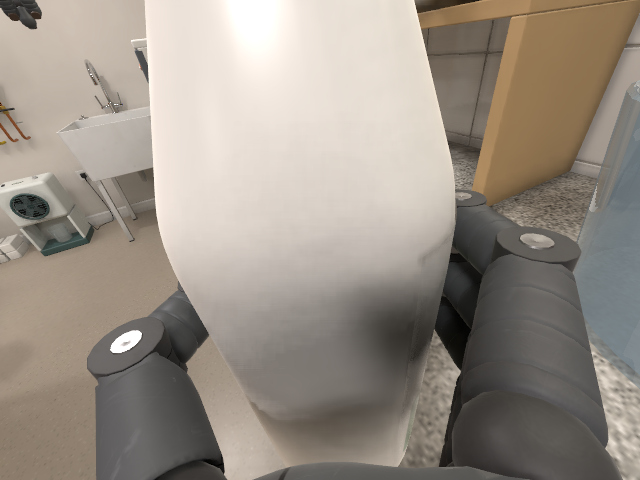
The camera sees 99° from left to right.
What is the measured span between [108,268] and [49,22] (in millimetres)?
1705

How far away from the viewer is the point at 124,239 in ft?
7.397

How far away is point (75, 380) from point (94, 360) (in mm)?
1697

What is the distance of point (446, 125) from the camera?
2.107 ft

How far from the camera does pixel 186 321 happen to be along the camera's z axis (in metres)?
0.094

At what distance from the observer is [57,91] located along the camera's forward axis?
201.4 centimetres

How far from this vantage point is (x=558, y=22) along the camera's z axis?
0.936ft

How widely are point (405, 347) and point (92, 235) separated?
119.41 inches

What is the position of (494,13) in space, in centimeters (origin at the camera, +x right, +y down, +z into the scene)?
(18.4, -23.9, 28.8)

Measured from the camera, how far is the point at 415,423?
19.0cm

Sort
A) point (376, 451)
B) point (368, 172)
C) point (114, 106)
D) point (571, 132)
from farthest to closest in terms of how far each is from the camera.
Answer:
point (114, 106)
point (571, 132)
point (376, 451)
point (368, 172)

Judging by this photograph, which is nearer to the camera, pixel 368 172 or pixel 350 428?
pixel 368 172

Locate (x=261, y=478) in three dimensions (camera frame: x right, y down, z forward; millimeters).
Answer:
(-8, 32, 37)

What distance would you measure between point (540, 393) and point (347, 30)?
0.195 feet

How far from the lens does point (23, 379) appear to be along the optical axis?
1.291m

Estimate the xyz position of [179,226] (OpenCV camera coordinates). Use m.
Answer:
(-0.026, -0.003, 0.051)

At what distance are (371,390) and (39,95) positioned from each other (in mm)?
3007

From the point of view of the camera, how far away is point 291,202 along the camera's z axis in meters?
0.045

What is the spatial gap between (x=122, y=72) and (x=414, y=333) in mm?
2899

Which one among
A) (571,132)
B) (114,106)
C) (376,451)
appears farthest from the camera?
(114,106)

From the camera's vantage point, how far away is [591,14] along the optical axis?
0.301 meters

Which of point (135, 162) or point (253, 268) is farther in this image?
point (135, 162)

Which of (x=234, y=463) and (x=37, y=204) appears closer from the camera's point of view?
(x=234, y=463)
